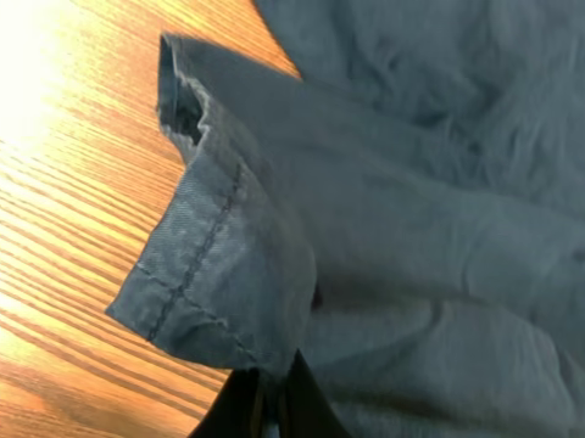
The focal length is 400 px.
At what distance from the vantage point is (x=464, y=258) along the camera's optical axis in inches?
11.37

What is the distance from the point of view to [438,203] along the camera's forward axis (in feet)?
0.962

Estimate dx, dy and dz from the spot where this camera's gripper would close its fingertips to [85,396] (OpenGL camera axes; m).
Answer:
(-0.132, -0.084, -0.160)

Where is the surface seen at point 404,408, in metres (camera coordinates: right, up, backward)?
(0.075, -0.128, -0.268)

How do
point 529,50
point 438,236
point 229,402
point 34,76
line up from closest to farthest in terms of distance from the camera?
point 229,402, point 34,76, point 438,236, point 529,50

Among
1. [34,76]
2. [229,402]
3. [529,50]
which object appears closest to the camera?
[229,402]

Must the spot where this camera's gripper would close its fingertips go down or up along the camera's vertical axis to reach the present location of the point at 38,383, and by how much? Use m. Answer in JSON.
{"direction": "down", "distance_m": 0.072}

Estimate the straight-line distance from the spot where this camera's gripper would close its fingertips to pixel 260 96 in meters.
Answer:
0.216

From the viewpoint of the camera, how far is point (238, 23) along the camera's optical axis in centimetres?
27.6

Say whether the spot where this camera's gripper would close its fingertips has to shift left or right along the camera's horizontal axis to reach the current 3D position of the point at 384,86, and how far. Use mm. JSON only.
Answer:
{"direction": "right", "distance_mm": 73}

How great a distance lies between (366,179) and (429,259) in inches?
2.82

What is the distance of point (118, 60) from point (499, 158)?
0.289 meters

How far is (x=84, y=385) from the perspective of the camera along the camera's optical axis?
0.834 feet

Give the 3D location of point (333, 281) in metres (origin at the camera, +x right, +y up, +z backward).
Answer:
(0.026, -0.040, -0.256)

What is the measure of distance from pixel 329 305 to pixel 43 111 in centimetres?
21.7

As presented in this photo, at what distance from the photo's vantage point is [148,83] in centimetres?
25.8

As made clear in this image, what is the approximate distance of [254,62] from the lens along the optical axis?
27.7 centimetres

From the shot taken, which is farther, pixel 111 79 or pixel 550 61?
pixel 550 61

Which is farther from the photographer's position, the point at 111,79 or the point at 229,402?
the point at 111,79

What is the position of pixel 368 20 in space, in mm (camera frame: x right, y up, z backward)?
(55, 145, -289)

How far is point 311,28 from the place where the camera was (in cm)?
28.5

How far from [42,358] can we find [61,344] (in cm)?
1.4

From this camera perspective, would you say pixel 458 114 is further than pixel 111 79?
Yes

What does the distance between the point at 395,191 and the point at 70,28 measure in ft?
0.789

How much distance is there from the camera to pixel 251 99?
0.272 m

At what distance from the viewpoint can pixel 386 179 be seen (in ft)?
0.941

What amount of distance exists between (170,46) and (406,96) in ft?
0.568
